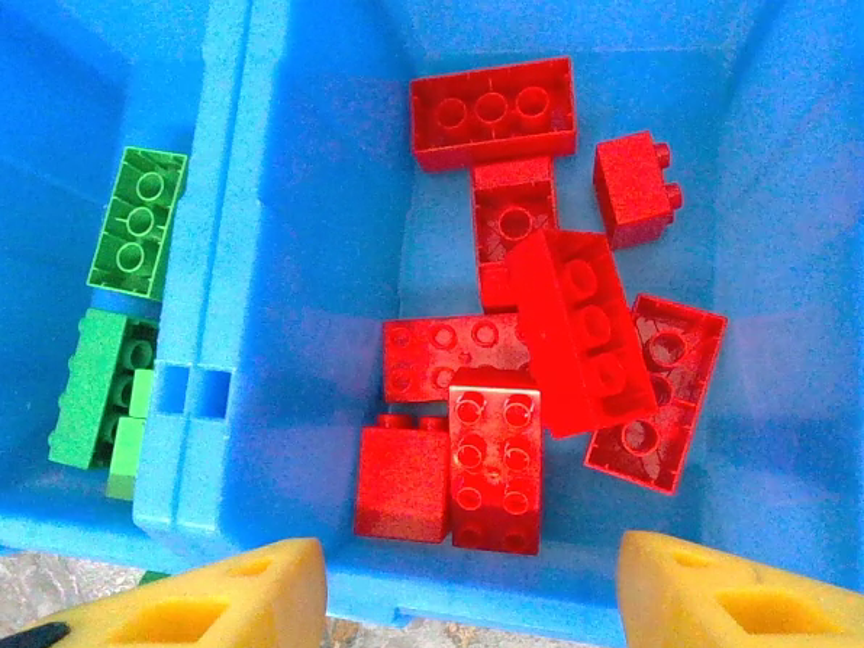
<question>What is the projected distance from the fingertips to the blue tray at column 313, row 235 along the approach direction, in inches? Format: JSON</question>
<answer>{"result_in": 3.6}</answer>
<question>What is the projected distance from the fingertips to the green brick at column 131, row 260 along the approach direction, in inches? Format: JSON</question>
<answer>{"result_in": 6.7}</answer>
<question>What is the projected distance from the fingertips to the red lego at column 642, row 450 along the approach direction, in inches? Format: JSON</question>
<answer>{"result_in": 3.6}</answer>
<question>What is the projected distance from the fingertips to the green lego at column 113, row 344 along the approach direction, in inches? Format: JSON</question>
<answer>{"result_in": 5.4}</answer>
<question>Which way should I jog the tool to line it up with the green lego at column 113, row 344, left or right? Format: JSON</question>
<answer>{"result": "left"}</answer>
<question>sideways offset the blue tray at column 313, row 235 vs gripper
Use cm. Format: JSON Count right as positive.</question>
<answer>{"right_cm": -4.4}</answer>
